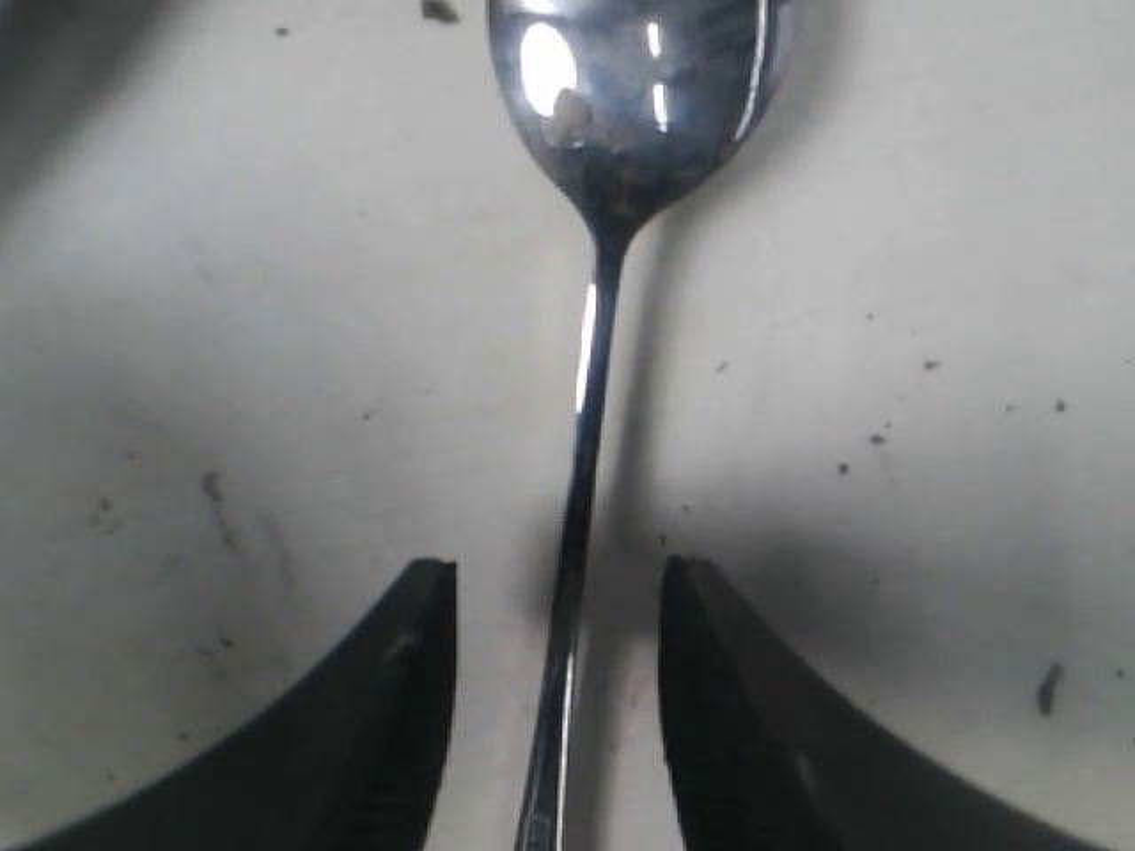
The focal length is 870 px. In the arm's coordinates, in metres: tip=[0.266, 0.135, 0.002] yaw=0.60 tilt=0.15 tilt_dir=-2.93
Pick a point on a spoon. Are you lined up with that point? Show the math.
Spoon: at (632, 96)
Where the gripper would land: (571, 574)
Offset right in the picture ≈ 0.006 m
Offset up in the picture ≈ 0.069 m
Picture right, in the arm's axes = (cos(yaw), sin(yaw)) = (cos(0.60), sin(0.60)) = (0.825, 0.565)
Picture up, in the arm's axes = (-sin(yaw), cos(yaw)) = (-0.565, 0.825)
Move = offset right * picture right + offset up * picture up = 0.006 * (0.825, 0.565) + 0.069 * (-0.565, 0.825) = (-0.034, 0.060) m
New position = tip + move = (0.266, 0.135) + (-0.034, 0.060) = (0.232, 0.195) m
Length of the move = sqrt((-0.034)^2 + 0.060^2) = 0.069 m
Lined up (within 0.02 m)? 0.069 >= 0.02, so no
